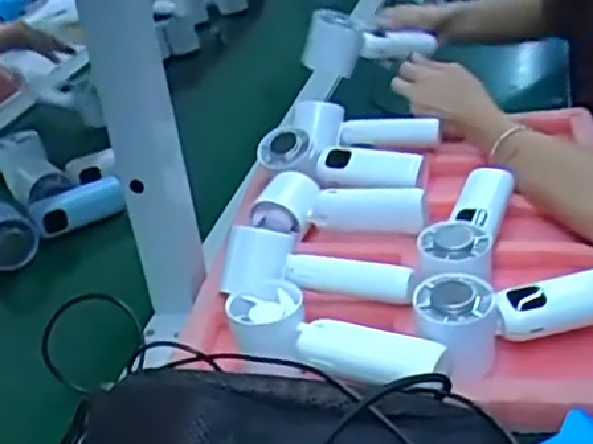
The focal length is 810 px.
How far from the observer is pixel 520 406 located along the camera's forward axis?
0.506 metres

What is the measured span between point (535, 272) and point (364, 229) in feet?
0.476

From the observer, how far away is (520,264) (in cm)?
64.8

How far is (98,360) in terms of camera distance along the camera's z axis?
1.923ft

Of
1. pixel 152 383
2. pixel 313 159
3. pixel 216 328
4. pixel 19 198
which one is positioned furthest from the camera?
pixel 19 198

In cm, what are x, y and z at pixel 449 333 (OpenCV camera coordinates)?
(9.8, 7.2, 52.5)

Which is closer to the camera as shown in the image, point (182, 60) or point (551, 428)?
point (551, 428)

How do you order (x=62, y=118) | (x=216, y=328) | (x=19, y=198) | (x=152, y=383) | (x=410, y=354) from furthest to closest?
(x=62, y=118)
(x=19, y=198)
(x=216, y=328)
(x=410, y=354)
(x=152, y=383)

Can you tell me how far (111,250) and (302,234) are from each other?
0.760ft

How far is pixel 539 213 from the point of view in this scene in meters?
0.736

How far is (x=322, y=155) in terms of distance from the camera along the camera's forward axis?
78.1 cm

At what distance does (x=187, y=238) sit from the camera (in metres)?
0.670

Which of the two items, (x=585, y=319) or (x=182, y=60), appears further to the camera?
(x=182, y=60)

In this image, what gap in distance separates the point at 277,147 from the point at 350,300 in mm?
229

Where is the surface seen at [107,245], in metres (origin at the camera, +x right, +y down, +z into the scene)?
(-0.194, 0.024, 0.832)

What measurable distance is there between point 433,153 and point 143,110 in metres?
0.335

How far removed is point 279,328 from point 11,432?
2.543ft

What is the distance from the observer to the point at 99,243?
0.832 metres

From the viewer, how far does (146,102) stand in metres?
0.574

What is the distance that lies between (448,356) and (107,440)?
0.217m

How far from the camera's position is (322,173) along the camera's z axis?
757 mm

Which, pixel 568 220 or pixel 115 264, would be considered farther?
pixel 115 264

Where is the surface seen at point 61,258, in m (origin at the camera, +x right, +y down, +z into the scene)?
(-0.242, 0.037, 0.830)
